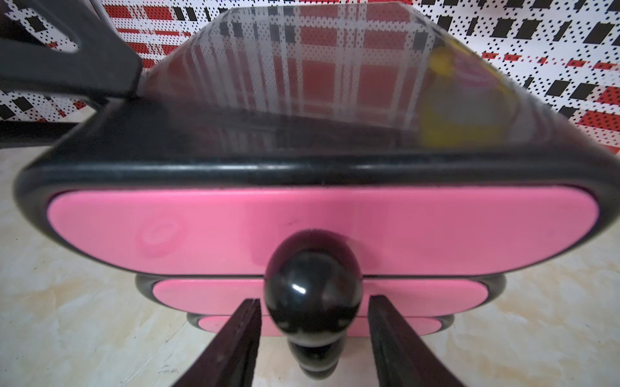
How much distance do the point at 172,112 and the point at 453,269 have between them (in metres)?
0.116

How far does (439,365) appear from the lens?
0.062 meters

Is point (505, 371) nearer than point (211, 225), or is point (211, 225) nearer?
point (211, 225)

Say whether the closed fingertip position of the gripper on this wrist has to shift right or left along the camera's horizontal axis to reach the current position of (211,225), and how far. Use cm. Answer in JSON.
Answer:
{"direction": "left", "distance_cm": 3.2}

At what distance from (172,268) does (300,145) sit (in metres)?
0.069

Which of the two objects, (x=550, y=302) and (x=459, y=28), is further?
(x=459, y=28)

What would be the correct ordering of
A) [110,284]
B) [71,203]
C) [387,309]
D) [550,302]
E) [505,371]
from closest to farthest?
[71,203] < [387,309] < [505,371] < [550,302] < [110,284]

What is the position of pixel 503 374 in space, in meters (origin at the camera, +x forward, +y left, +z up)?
(0.173, -0.153, -0.138)

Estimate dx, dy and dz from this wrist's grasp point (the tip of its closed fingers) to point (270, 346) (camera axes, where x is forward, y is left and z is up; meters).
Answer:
(0.093, 0.036, -0.076)

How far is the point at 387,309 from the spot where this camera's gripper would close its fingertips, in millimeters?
31

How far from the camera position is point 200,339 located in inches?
7.62

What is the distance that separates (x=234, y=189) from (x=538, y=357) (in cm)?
27.4

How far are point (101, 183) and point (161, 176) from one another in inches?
0.69

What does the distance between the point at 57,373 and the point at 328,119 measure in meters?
0.292

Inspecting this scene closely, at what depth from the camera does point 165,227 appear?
0.225 ft

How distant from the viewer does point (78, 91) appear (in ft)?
0.233

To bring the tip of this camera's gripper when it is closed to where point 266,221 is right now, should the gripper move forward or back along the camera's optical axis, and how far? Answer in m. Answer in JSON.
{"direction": "back", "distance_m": 0.029}

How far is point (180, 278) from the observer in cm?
9.2

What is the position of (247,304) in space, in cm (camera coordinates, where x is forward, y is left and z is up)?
(9.0, 2.7, -4.4)

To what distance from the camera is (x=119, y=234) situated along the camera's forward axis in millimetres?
71

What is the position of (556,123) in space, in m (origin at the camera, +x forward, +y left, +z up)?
(0.067, -0.076, 0.020)

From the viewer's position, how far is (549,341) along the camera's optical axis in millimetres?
187

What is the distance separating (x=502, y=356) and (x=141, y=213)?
27.0 centimetres

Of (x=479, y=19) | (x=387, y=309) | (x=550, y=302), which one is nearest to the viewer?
(x=387, y=309)

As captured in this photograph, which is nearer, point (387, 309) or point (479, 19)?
point (387, 309)

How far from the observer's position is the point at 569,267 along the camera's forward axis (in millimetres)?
229

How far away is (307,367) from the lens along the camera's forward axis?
0.101 meters
